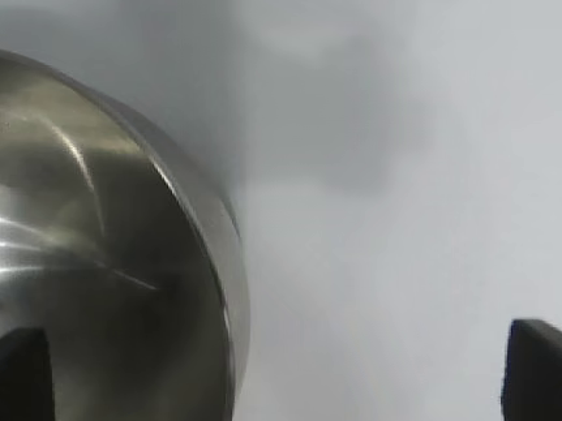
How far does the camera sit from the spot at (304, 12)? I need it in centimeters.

It's about 29.1 centimetres away.

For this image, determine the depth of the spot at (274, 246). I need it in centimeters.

Somewhere near 30.4 centimetres.

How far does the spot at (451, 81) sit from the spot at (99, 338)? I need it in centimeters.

Close to 20.3 centimetres.

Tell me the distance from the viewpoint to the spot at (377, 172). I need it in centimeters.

28.8 centimetres, roughly.

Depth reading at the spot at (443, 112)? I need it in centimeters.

Looks like 27.9 centimetres.

